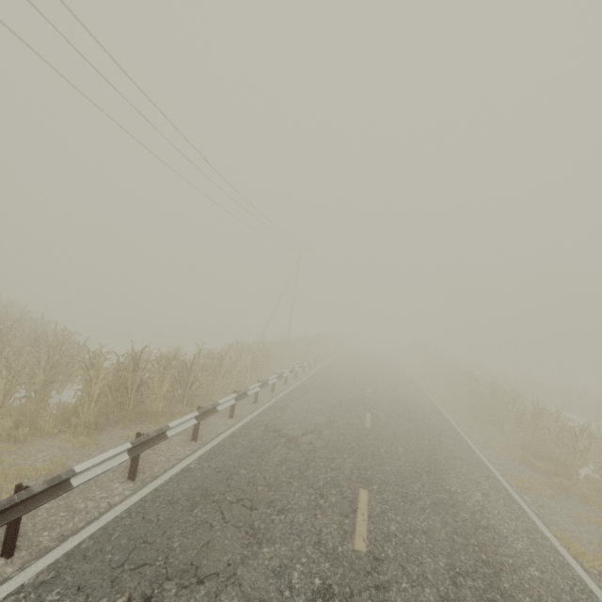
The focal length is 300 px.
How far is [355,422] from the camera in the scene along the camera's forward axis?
34.0 feet

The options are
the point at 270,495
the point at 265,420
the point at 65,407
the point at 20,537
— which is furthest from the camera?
the point at 265,420

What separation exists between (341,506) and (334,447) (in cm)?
258

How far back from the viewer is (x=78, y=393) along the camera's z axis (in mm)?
10648

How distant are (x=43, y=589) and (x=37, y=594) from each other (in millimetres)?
70

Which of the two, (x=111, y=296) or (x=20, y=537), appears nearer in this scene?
(x=20, y=537)

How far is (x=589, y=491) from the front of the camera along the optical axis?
8.07 meters

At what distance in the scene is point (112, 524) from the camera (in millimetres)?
4309

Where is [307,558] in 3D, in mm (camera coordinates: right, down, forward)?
(85, 3556, 4160)

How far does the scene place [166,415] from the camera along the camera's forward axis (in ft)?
29.1

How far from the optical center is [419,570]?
4.30m

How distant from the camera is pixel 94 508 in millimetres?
4762

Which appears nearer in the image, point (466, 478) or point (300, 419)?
point (466, 478)

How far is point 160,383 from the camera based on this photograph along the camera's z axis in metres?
8.41

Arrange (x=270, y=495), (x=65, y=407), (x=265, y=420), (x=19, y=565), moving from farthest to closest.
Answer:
(x=265, y=420) → (x=65, y=407) → (x=270, y=495) → (x=19, y=565)

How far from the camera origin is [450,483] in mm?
7168

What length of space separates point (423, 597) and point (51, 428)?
7885 millimetres

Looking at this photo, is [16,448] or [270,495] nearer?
[270,495]

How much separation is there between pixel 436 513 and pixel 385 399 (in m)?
9.15
